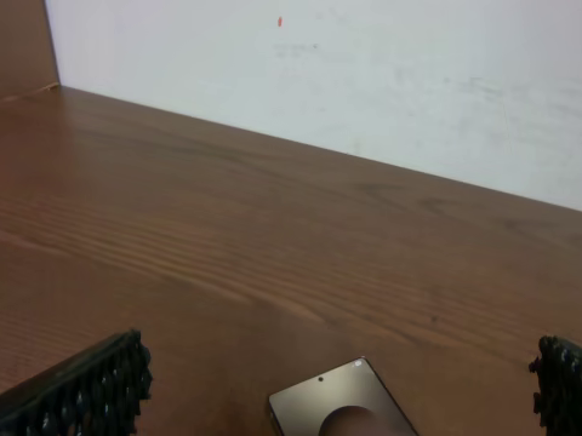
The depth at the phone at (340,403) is 25.4 cm.
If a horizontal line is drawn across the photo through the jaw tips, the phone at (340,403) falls below it.
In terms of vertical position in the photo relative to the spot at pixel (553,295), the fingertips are further down.
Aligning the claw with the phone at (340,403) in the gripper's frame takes 0.6 cm left and 14.8 cm down.
